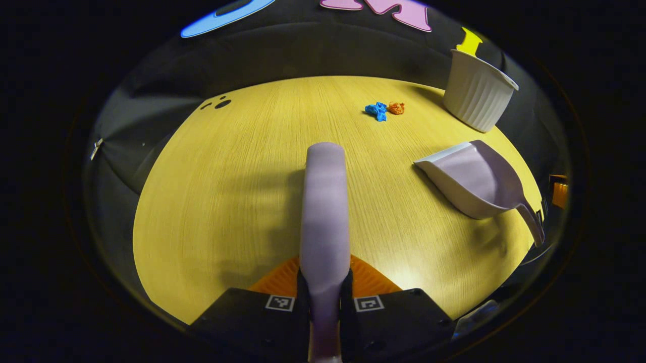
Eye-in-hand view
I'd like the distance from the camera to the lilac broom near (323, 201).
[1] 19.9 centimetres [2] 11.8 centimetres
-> [2]
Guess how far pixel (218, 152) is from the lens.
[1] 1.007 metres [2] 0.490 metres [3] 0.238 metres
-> [3]
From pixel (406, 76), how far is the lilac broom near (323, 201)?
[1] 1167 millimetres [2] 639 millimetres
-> [2]
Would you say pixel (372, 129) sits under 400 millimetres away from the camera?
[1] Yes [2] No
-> [1]
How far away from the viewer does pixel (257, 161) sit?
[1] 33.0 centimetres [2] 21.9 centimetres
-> [2]
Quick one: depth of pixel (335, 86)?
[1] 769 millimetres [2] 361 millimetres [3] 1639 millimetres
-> [2]
